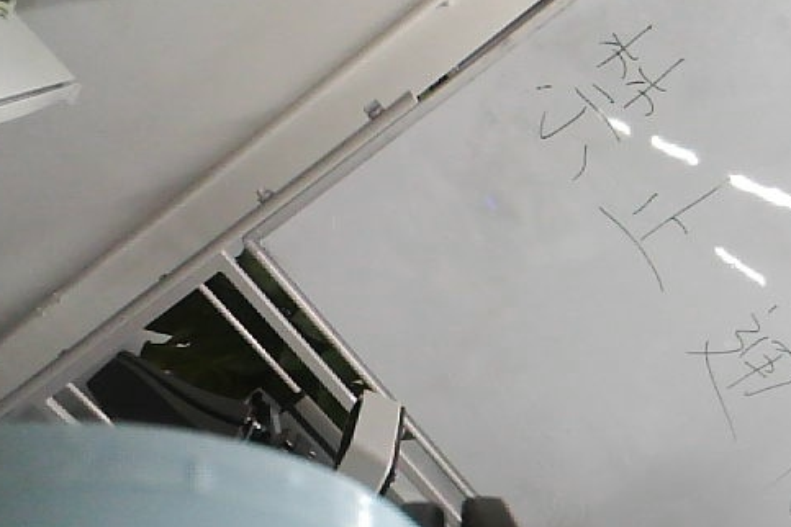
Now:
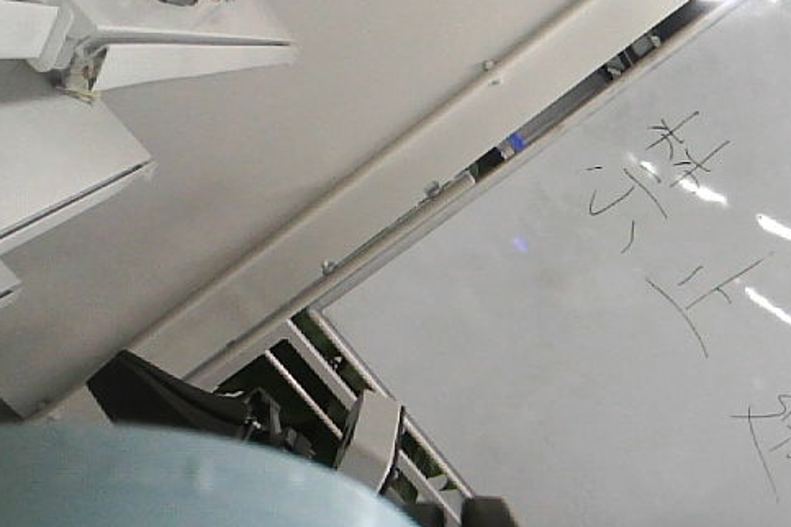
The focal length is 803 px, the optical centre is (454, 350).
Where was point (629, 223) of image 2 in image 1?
[581, 147]
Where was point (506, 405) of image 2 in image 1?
[456, 341]
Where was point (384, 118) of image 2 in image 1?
[328, 43]
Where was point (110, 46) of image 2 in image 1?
out of view
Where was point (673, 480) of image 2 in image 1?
[629, 418]
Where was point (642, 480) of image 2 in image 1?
[597, 419]
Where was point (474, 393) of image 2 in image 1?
[422, 329]
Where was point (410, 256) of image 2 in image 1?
[351, 182]
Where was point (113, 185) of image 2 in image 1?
[28, 102]
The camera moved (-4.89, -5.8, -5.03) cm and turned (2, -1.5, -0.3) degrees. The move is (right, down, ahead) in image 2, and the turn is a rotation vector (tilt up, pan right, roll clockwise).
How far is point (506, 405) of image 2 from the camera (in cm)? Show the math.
Same point in image 1: (456, 341)
Lens distortion: small
Corrected for the turn = (456, 341) rotated by (-2, 1.5, 0.3) degrees = (477, 369)
Disparity in y = 369 - 405 = -36 px
Pixels from centre = 369 - 350 = 19 px
Depth = (focal length * move down - pixels from centre * move ahead) / disparity = (803 * (-5.8) - 19 * (-5.03)) / (-36) = (-4657.4 - (-95.57)) / (-36) = -4561.83 / (-36) = 126.7 cm
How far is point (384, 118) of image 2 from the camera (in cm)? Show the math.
Same point in image 1: (328, 43)
Lens distortion: small
Corrected for the turn = (328, 43) rotated by (-2, 1.5, 0.3) degrees = (352, 75)
Disparity in y = 75 - 118 = -43 px
Pixels from centre = 75 - 350 = -275 px
Depth = (focal length * move down - pixels from centre * move ahead) / disparity = (803 * (-5.8) - (-275) * (-5.03)) / (-43) = (-4657.4 - 1383.25) / (-43) = -6040.65 / (-43) = 140.5 cm
